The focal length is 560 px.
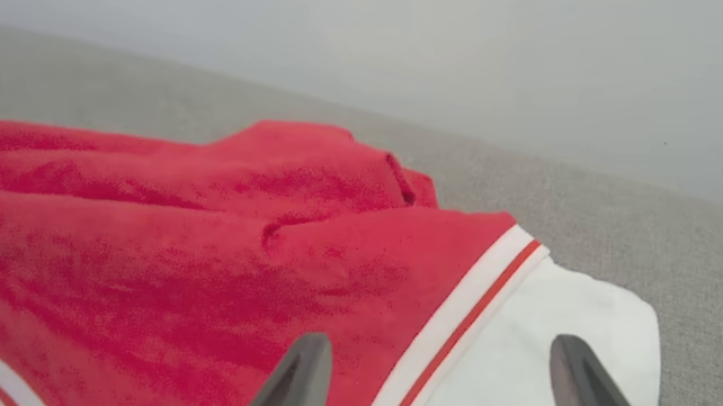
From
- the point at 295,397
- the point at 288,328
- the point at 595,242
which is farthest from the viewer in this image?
the point at 595,242

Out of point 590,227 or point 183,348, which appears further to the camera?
point 590,227

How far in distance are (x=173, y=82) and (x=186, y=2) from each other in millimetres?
241

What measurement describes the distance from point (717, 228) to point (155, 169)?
1.098 ft

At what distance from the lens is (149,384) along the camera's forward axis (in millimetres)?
227

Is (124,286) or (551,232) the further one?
(551,232)

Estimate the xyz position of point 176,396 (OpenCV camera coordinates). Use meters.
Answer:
(-0.072, 0.076, 0.221)

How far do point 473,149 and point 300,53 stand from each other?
0.978 feet

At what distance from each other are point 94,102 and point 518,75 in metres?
0.37

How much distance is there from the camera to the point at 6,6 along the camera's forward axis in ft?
2.52

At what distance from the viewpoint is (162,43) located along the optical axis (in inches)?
27.63

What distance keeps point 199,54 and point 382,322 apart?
0.56 metres

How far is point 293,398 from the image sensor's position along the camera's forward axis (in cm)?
8.8

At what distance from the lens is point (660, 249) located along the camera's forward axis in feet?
1.04

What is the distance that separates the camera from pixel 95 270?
0.23 meters

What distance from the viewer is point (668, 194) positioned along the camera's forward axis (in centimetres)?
37.3

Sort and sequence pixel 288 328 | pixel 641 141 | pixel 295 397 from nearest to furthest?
pixel 295 397 → pixel 288 328 → pixel 641 141

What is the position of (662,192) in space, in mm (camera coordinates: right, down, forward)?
(212, -8, 372)

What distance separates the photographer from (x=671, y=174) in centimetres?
53.7

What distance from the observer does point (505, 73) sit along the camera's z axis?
55.1 centimetres

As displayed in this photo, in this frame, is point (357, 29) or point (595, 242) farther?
point (357, 29)

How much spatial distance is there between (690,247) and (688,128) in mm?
236

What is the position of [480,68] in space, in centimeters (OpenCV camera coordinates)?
(11.9, -13.4, 56.0)
